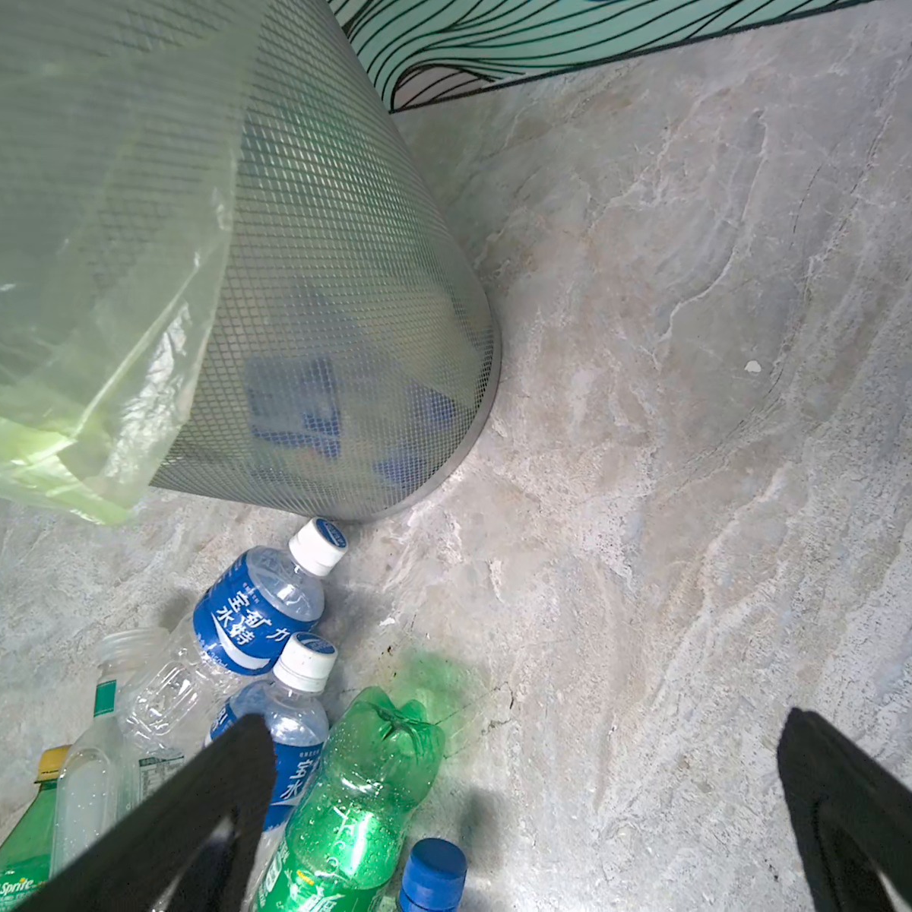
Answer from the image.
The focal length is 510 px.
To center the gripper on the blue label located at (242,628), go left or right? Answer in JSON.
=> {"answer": "left"}
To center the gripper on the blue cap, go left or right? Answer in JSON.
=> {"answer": "left"}
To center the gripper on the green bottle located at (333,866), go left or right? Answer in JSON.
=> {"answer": "left"}
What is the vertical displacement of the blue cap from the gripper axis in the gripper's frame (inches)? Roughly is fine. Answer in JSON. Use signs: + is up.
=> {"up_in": -8}
